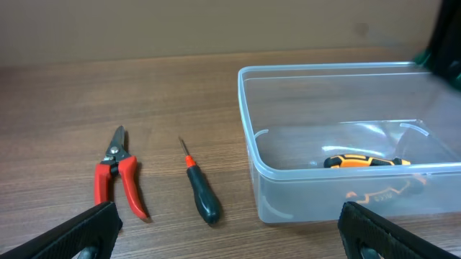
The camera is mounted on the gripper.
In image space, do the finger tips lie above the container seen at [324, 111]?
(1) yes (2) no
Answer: 2
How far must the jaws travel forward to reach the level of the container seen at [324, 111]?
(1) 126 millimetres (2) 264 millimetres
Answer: 2
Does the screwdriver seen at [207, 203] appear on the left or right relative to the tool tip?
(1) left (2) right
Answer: 1
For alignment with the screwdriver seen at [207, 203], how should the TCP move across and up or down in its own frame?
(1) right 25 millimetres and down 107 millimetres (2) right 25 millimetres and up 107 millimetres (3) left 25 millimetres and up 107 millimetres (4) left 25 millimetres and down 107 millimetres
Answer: 4
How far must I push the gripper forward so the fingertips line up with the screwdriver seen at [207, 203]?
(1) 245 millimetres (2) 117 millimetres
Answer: 2
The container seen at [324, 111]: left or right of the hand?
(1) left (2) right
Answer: 2
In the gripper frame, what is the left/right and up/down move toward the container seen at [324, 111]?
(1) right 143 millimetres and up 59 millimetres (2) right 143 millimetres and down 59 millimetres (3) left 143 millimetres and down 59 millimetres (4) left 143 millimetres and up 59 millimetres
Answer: 2
